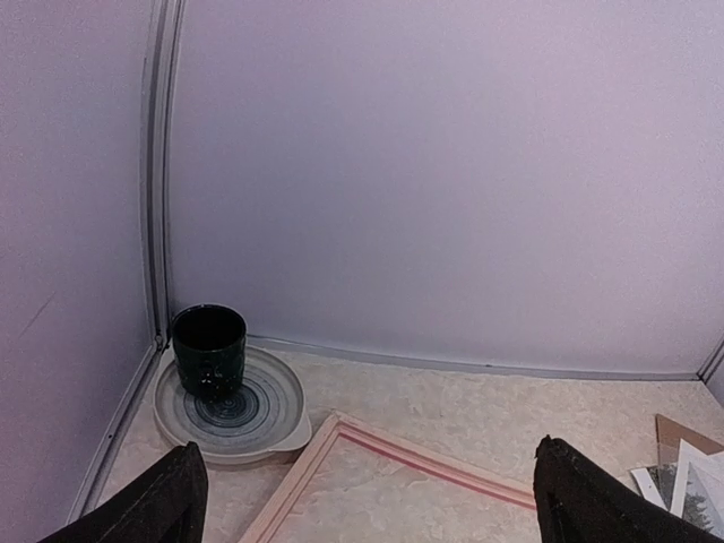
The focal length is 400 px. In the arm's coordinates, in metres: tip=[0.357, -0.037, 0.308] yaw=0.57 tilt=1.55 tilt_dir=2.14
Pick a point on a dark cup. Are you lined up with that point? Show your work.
Dark cup: at (207, 333)
Going straight down, the gripper lands: below the image
Error right in the image ≈ -0.153 m
Error up in the image ≈ 0.323 m
Image right, in the arm's axes = (cos(yaw), sin(yaw)) = (cos(0.57), sin(0.57)) = (0.842, 0.540)
Image up, in the arm's axes = (-sin(yaw), cos(yaw)) = (-0.540, 0.842)
Move = error right × image right + error up × image up = -0.153 × (0.842, 0.540) + 0.323 × (-0.540, 0.842) = (-0.303, 0.189) m
Goal = tip + move = (0.357, -0.037) + (-0.303, 0.189) = (0.054, 0.152) m
Distance to move = √((-0.303)² + 0.189²) = 0.357 m
Lined up (within 0.02 m)? 0.357 ≥ 0.02, so no
